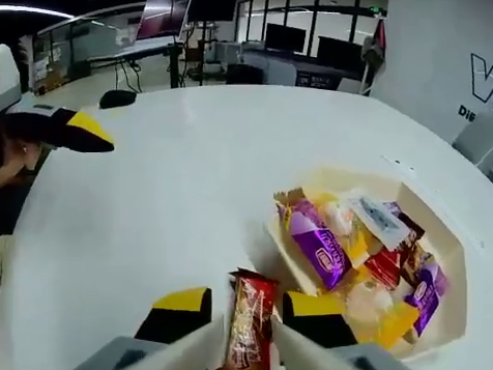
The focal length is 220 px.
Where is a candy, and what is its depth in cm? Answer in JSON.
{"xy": [306, 226], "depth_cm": 15.3}
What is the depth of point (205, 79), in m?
3.572
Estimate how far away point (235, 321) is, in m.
0.117
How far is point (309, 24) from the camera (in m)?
3.238
